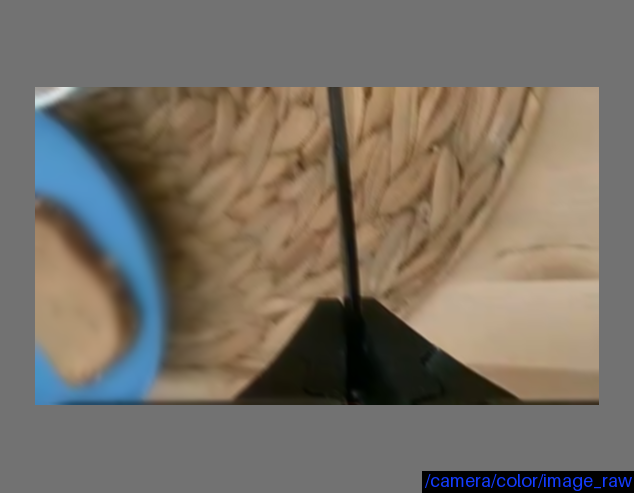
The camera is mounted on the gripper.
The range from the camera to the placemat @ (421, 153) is 0.173 m.
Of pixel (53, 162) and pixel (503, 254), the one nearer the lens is pixel (503, 254).
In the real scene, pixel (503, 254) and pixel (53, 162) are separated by 0.229 m, point to point.
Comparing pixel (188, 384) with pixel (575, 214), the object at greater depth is pixel (188, 384).
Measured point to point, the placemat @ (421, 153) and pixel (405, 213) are 0.026 m apart.
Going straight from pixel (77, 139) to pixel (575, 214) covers 0.210 m.
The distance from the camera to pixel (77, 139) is 0.188 m.
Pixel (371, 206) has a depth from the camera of 0.186 m.
